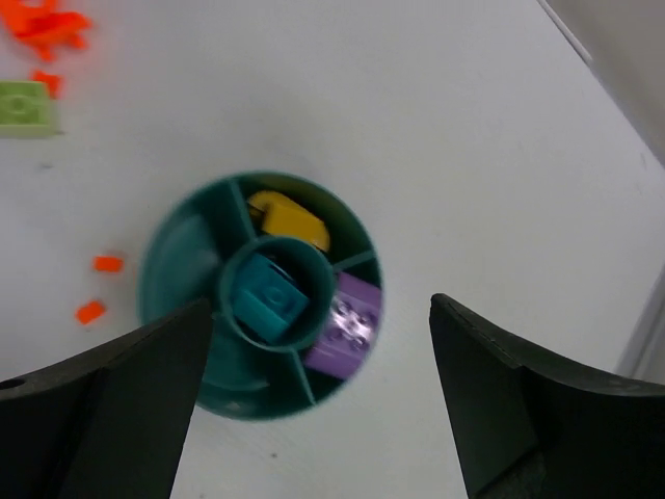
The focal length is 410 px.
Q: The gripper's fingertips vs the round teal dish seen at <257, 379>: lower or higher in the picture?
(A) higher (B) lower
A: A
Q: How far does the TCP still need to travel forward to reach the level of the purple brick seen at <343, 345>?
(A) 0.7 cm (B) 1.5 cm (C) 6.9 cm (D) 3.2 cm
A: D
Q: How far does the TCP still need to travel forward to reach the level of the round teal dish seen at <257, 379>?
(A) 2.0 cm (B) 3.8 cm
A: B
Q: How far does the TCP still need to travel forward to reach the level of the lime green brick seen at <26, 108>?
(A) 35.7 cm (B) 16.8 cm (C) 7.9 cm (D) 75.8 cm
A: B
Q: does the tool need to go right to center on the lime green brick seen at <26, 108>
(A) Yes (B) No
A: B
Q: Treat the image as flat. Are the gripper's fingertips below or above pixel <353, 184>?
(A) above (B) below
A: B
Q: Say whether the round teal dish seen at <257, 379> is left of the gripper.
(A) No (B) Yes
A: B
